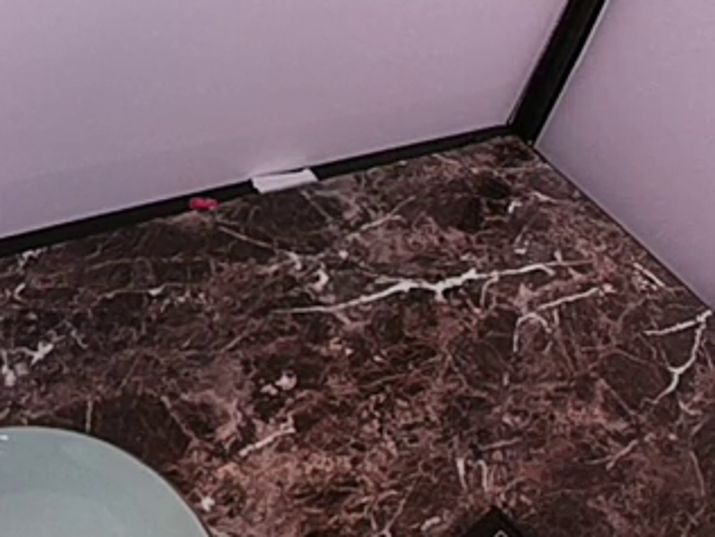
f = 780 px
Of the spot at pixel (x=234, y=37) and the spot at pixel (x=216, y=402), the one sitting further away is the spot at pixel (x=234, y=37).
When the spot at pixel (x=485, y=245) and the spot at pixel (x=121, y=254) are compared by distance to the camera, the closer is the spot at pixel (x=121, y=254).
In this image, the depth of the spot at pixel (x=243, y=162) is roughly 0.66 m.
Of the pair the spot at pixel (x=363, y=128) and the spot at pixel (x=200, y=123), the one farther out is the spot at pixel (x=363, y=128).
